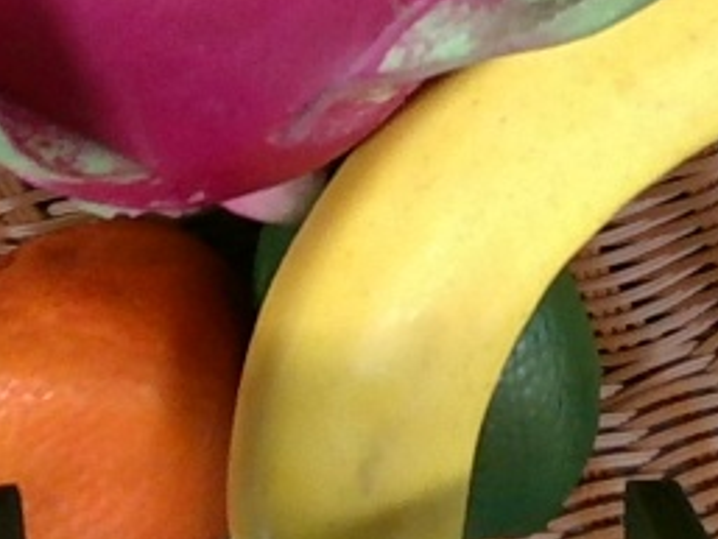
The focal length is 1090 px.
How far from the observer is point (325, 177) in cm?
17.3

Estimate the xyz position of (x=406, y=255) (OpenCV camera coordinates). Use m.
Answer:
(0.007, -0.002, 0.157)

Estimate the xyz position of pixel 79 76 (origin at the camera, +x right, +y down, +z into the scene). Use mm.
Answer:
(-35, -24, 135)

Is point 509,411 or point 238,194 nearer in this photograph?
point 238,194

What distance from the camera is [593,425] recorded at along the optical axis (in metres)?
0.21

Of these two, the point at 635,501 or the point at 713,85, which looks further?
the point at 713,85

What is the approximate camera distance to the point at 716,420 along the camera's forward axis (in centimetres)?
24.5

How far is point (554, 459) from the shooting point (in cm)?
20.4

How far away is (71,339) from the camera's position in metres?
0.20

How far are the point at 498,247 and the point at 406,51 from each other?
34mm

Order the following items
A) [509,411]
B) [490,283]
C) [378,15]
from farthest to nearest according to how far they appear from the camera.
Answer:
[509,411] > [490,283] > [378,15]

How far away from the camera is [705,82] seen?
167 mm

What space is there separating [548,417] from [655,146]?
58 mm

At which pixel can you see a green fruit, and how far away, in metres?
[546,420], 0.199 metres

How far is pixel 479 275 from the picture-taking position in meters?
0.16

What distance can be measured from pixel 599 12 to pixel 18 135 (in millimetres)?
74

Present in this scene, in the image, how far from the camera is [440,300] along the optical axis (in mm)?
157

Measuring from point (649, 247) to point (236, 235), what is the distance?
9.6 centimetres
